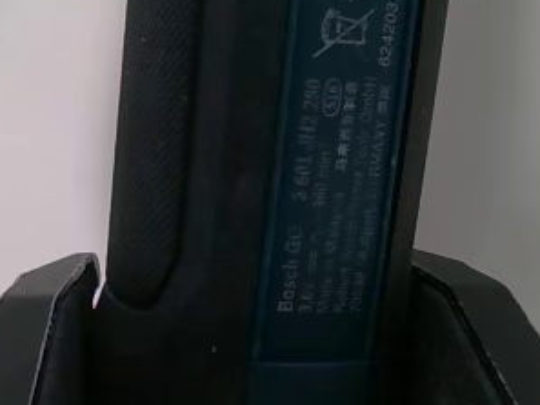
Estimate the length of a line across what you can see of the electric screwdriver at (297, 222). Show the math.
Actual span ≈ 3.3 cm
Edge pixels: (111, 204), (412, 234)
Span in the image = √((412 - 111)² + (234 - 204)²) = 302 px
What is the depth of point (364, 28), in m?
0.070
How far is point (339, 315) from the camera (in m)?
0.073
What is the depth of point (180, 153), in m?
0.073
